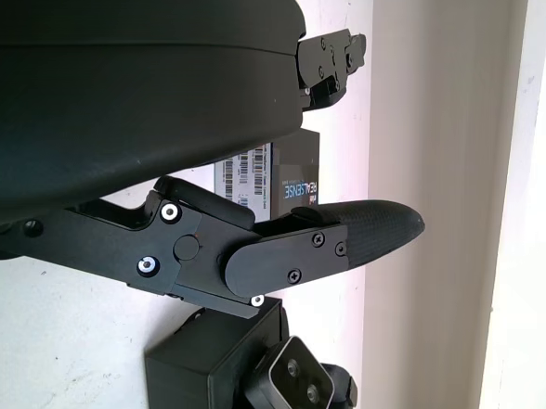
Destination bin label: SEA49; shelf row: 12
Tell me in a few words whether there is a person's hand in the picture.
No, there isn't one.

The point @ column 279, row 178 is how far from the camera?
137 millimetres

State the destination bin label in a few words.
The label is SEA49.

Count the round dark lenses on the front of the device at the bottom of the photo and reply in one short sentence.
There are two round dark lenses on the front of the device.

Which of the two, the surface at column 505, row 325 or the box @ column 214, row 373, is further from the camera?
the surface at column 505, row 325

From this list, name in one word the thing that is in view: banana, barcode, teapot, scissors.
Barcode

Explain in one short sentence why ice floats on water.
Ice floats because it is less dense than liquid water.

